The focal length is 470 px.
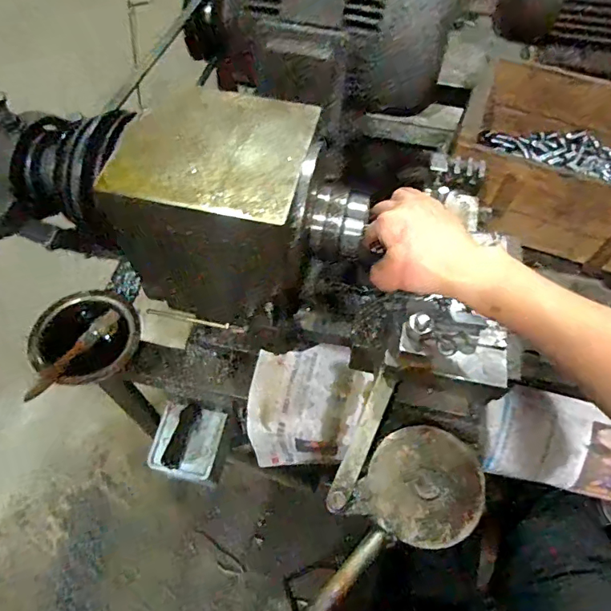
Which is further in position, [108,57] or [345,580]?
[108,57]

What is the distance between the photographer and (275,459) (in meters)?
0.818

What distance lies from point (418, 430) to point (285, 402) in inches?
9.17

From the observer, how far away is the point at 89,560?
1208 mm

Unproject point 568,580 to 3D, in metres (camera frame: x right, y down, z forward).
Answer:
(0.327, 0.342, 0.582)

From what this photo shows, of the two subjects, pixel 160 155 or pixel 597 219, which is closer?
pixel 160 155

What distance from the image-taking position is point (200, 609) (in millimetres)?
1120

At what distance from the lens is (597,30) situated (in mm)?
891

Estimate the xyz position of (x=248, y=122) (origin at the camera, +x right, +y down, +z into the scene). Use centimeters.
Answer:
(-5.6, -17.9, 45.7)

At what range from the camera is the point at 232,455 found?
1268mm

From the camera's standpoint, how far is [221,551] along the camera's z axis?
1.175 m

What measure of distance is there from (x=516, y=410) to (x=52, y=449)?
1.265 metres

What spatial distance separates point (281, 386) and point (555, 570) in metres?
0.418

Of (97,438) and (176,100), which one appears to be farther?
(97,438)

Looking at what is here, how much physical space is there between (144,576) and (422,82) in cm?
125.4

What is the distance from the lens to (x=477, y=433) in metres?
0.463

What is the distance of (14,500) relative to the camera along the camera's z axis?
49.69 inches

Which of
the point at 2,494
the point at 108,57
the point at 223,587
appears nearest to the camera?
the point at 223,587

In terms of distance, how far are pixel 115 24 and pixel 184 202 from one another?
1668 millimetres

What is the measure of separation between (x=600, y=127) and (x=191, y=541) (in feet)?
4.162

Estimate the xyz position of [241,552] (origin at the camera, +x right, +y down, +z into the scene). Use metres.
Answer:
(-0.159, 0.616, 1.164)

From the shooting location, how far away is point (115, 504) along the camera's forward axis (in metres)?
1.260

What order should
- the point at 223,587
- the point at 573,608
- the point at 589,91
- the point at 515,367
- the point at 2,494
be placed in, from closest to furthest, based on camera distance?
the point at 515,367
the point at 573,608
the point at 589,91
the point at 223,587
the point at 2,494
